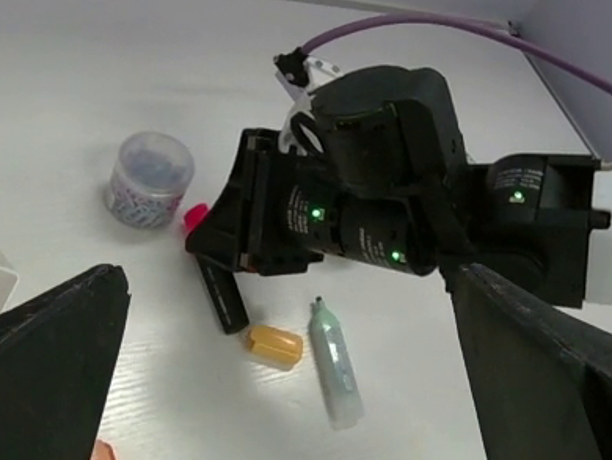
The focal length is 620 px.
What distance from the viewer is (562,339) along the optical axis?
0.307 feet

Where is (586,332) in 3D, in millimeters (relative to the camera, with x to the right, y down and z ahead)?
(44, 16, 97)

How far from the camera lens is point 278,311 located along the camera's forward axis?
0.495 meters

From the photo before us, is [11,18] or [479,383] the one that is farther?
[11,18]

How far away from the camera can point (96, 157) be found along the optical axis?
1.637 ft

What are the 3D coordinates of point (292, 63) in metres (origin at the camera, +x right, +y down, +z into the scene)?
(-0.009, -0.111, 0.406)

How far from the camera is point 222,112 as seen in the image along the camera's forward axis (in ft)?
1.924

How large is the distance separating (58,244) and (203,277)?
4.26 inches

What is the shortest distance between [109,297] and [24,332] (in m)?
0.039

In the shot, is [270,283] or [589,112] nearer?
[270,283]

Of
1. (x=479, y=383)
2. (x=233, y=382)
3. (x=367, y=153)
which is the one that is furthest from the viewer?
(x=233, y=382)

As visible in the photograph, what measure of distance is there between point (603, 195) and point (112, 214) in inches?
13.63

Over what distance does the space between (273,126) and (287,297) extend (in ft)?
0.612

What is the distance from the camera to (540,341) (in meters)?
0.095

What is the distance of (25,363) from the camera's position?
0.100 m

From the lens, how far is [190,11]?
0.648m

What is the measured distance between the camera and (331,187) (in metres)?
0.383

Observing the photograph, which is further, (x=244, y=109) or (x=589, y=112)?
(x=589, y=112)

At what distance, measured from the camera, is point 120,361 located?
16.58 inches

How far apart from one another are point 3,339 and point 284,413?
0.375 m

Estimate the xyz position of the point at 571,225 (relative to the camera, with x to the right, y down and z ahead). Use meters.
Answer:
(0.131, -0.002, 0.300)

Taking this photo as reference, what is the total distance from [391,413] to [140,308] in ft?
0.694

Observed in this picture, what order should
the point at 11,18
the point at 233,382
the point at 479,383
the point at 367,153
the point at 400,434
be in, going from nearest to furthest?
the point at 479,383
the point at 367,153
the point at 233,382
the point at 400,434
the point at 11,18
